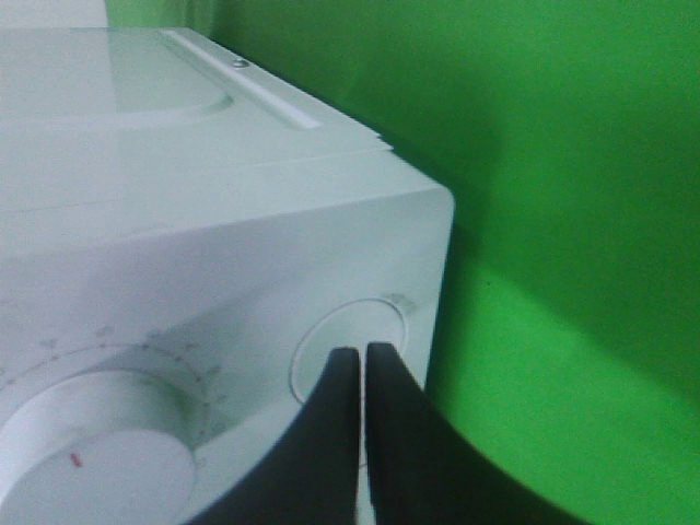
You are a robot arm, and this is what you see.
From the camera, how far is the point at column 86, row 505? -> 10.5 cm
Please tell me the depth of the point at column 475, row 248 as seen from the camera. -> 15.8 cm
I want to know how far the point at column 506, row 207 is from the camera. -> 14.5 cm
Could you check which is nearer to the camera, the point at column 31, row 236 or the point at column 524, row 447? -> the point at column 31, row 236
Please tell me the depth of the point at column 410, row 50 as seen from the camera. -> 17.1 cm
How far back from the lens is the point at column 444, row 80? -> 15.9 cm
Find the real distance, not the image one, between the point at column 444, row 80 and the point at column 410, row 50. -> 2.0 cm
